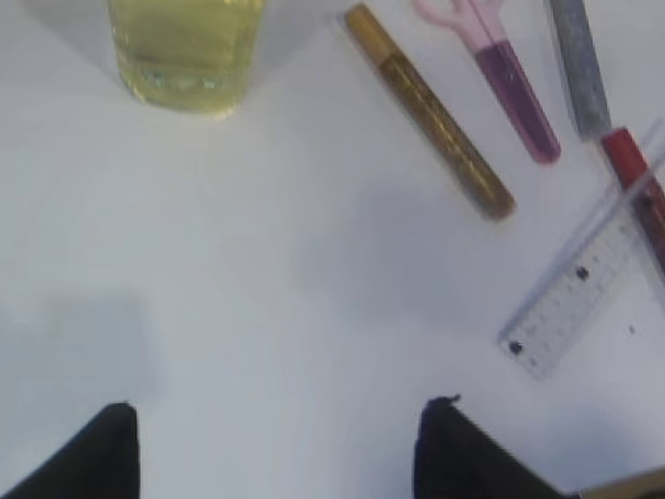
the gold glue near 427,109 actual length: 12.6 cm
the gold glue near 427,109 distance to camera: 31.4 cm
